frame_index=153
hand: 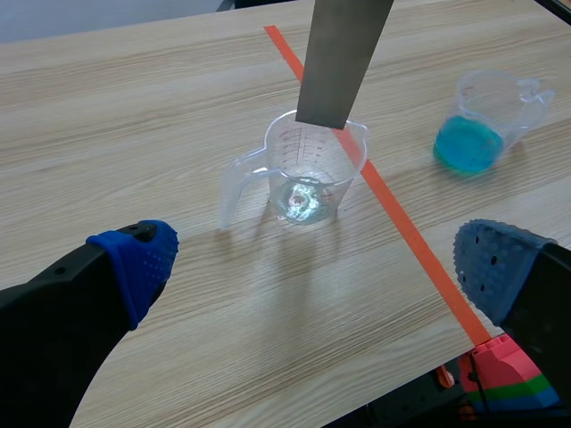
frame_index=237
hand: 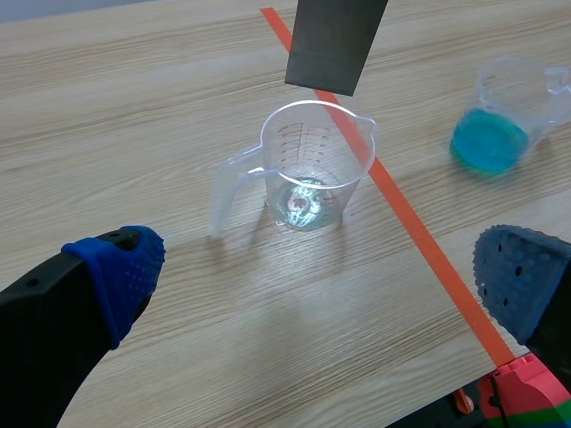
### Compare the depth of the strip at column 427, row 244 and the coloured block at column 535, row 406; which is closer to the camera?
The coloured block

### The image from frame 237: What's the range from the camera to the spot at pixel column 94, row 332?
About 9 cm

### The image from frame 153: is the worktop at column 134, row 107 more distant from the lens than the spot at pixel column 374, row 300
Yep

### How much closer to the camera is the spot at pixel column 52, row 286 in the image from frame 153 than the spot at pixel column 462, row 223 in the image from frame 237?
32 cm

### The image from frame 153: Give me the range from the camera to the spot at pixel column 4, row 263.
About 34 cm

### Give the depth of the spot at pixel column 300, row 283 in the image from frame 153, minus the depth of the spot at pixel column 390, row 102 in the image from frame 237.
-14 cm

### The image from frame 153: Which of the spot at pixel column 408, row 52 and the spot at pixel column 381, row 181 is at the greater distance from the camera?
The spot at pixel column 408, row 52

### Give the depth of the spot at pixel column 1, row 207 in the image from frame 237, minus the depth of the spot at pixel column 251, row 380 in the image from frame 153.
8 cm

